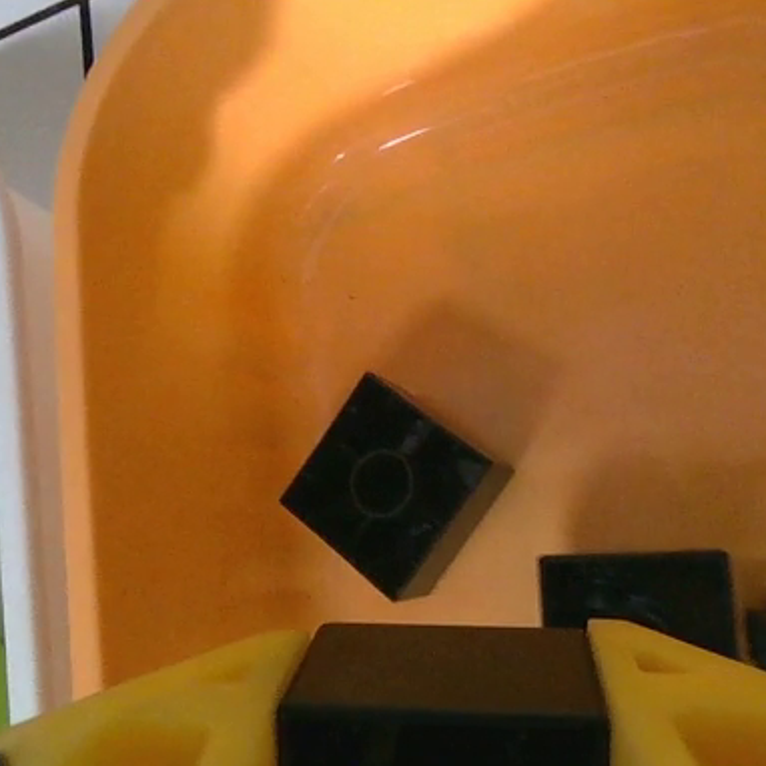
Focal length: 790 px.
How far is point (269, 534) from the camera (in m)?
0.17
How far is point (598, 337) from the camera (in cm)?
16.6
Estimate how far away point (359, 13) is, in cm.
15.2
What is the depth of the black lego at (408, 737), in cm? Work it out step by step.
Physical span ≈ 2.9 cm
Edge pixels: (277, 737), (608, 737)
Span in pixels = 608 - 277 = 331 px
Distance = focal length · physical span / span in pixels = 790 · 2.9 / 331 = 6.9 cm
